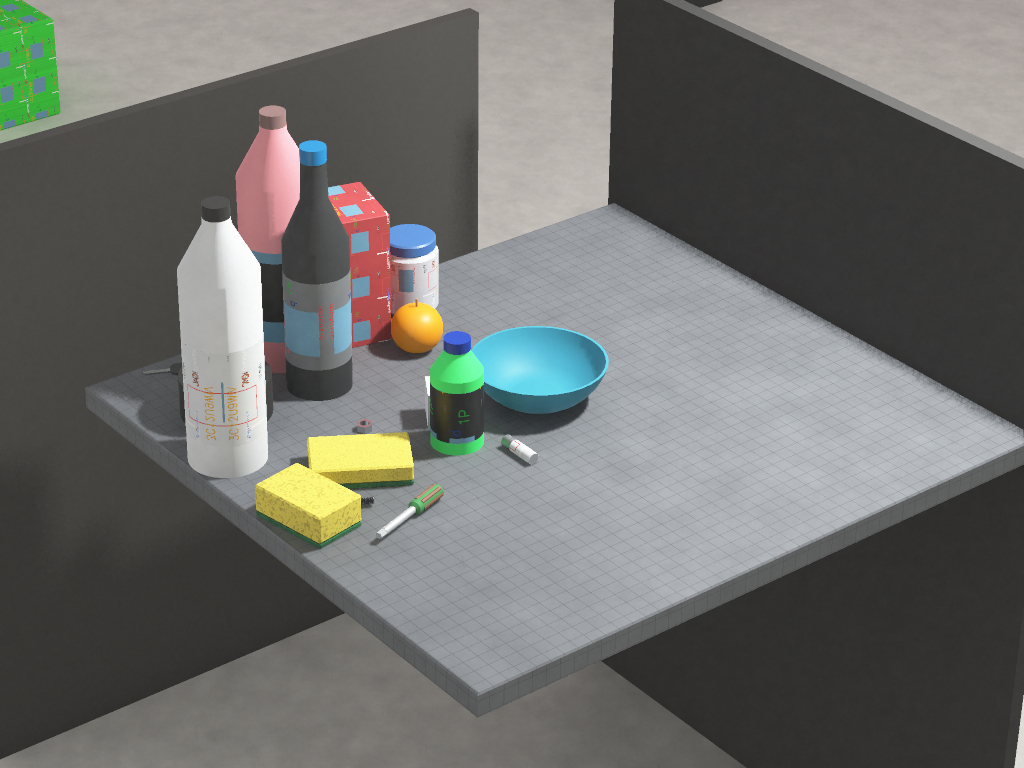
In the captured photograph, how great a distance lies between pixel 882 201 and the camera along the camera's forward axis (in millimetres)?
3159

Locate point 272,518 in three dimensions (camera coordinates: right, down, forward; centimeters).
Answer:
(-25.2, 14.2, 290.0)

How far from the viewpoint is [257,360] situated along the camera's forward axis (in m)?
2.937

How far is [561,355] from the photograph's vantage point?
317.7cm

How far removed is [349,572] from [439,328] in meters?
0.465

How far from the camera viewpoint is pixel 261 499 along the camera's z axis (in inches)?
114.20

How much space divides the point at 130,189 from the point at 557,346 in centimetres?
64.2

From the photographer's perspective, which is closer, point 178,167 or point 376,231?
point 376,231

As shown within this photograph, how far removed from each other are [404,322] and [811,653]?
740 millimetres

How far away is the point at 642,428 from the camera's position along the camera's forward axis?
10.113 ft

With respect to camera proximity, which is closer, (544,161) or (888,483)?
(888,483)

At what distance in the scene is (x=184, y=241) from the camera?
3.563m

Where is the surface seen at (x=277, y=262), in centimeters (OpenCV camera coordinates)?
(-26.5, -13.7, 311.0)

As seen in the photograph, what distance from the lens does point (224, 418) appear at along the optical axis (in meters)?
2.946

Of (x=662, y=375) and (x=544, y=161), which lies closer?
(x=662, y=375)

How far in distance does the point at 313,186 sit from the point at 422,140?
2.455 ft

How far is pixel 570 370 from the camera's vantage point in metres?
3.167
